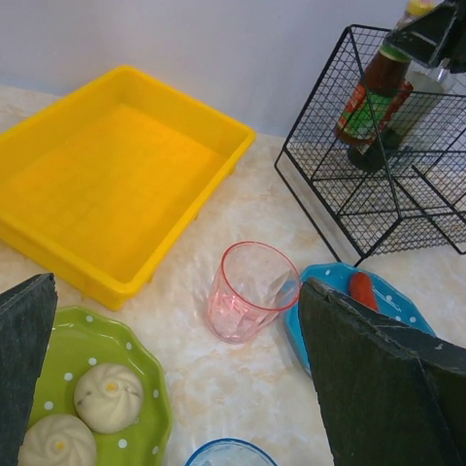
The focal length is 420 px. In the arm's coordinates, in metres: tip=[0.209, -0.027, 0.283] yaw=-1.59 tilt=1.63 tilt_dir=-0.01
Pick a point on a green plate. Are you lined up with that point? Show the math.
Green plate: pixel (92, 340)
Spot straight below the gripper: below the image
Error right in the image ≈ -0.019 m
Error up in the image ≈ 0.119 m
Image right, in the arm's axes = (cos(yaw), sin(yaw)) = (cos(-1.59), sin(-1.59)) = (-0.019, -1.000)
Image up, in the arm's axes = (-sin(yaw), cos(yaw)) = (1.000, -0.019)
Move = error right × image right + error up × image up = -0.019 × (-0.019, -1.000) + 0.119 × (1.000, -0.019) = (0.119, 0.017) m
New position = tip + move = (0.209, -0.027) + (0.119, 0.017) = (0.328, -0.010) m
Length of the move = √(0.119² + 0.017²) = 0.120 m
Lined up (within 0.02 m)? 0.120 ≥ 0.02, so no
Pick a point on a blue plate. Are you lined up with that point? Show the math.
Blue plate: pixel (336, 272)
Spot straight below the gripper: below the image
Error right in the image ≈ 0.277 m
Error up in the image ≈ 0.249 m
Image right, in the arm's axes = (cos(yaw), sin(yaw)) = (cos(-1.59), sin(-1.59)) = (-0.019, -1.000)
Image up, in the arm's axes = (-sin(yaw), cos(yaw)) = (1.000, -0.019)
Move = error right × image right + error up × image up = 0.277 × (-0.019, -1.000) + 0.249 × (1.000, -0.019) = (0.244, -0.282) m
New position = tip + move = (0.209, -0.027) + (0.244, -0.282) = (0.453, -0.309) m
Length of the move = √(0.244² + (-0.282)²) = 0.373 m
Lined up (within 0.02 m)? 0.373 ≥ 0.02, so no
